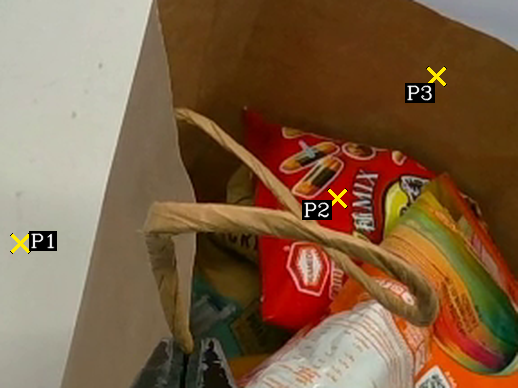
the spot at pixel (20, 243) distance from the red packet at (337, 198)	304 mm
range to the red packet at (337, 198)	253 mm
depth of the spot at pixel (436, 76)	256 mm
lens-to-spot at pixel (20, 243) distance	483 mm
